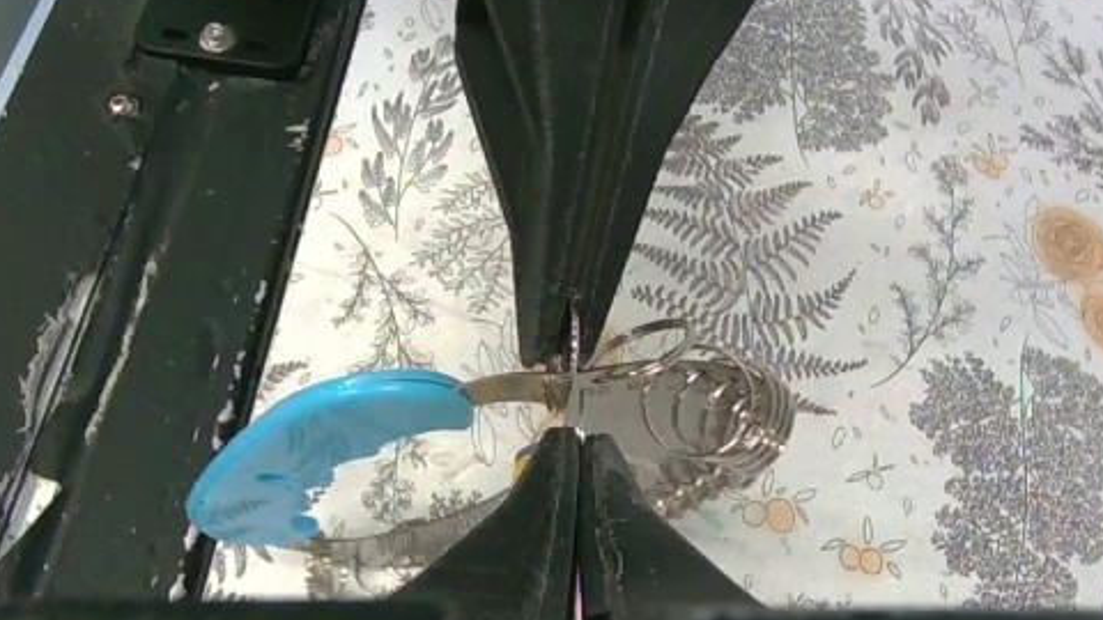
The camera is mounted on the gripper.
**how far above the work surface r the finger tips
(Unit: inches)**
6.7

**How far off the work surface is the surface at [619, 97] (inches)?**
7.8

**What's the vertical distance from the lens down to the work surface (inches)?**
12.3

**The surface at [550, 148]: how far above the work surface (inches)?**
7.5

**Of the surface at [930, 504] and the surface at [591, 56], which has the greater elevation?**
surface at [591, 56]

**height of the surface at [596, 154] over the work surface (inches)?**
7.5

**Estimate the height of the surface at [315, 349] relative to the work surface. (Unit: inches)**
0.0

